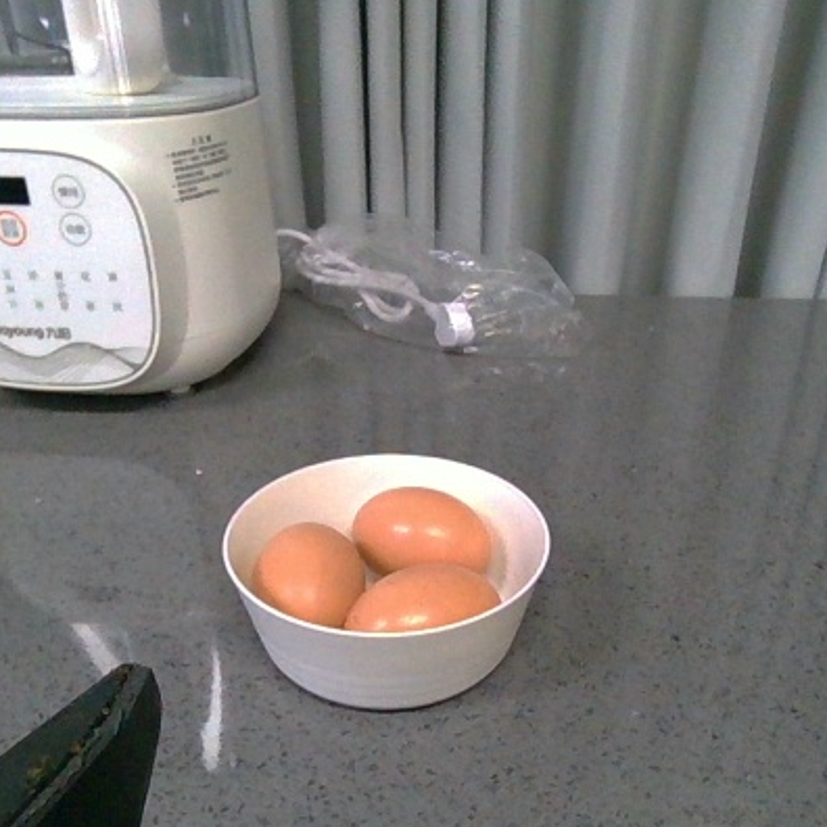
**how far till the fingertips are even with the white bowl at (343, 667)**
0.130 m

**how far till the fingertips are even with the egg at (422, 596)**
0.148 m

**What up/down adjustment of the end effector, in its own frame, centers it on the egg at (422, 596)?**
0.096 m down

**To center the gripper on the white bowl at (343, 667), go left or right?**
Left

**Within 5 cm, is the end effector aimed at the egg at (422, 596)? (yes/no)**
No

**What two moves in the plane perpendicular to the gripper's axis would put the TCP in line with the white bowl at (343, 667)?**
0.031 m left, 0.112 m down

